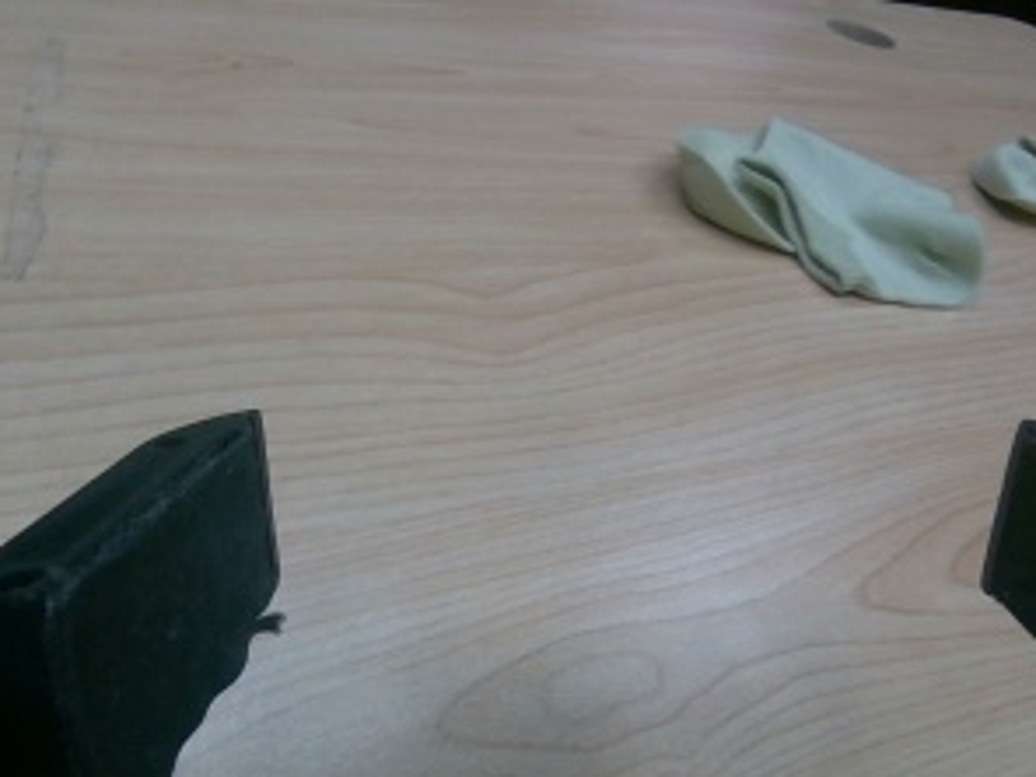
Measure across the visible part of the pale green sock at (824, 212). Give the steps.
Physical size ≈ 12.1 cm
Edge pixels: (679, 147), (979, 282)
Apparent size = √((979 - 679)² + (282 - 147)²) = 329 px
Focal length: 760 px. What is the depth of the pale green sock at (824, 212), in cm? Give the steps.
Depth = focal length · physical size / apparent size = 760 · 12.1 / 329 = 28.0 cm
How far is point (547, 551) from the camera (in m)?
0.162
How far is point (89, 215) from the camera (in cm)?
21.2
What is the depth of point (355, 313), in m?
0.205
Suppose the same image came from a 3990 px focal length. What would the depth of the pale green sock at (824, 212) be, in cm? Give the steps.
Depth = focal length · physical size / apparent size = 3990 · 12.1 / 329 = 146.7 cm
